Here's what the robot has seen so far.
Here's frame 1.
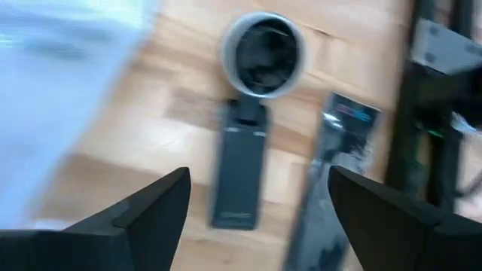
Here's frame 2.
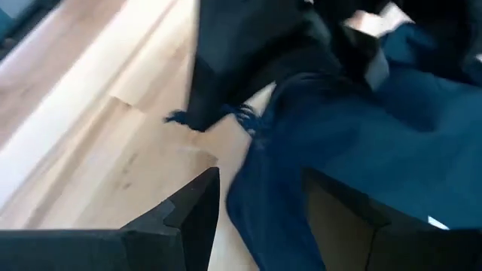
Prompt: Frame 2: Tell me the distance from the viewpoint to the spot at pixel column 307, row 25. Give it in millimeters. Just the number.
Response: 108

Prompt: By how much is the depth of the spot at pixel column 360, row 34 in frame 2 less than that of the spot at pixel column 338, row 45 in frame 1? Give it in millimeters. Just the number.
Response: 107

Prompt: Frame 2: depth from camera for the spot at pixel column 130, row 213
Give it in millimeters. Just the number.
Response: 231

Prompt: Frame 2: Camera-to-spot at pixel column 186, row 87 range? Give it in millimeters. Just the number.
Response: 271

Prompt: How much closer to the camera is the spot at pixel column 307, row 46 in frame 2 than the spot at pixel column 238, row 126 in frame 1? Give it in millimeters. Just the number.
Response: 85

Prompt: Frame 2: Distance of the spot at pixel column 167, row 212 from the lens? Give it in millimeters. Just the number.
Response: 64

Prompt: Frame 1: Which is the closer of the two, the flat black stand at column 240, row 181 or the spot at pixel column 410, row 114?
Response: flat black stand at column 240, row 181

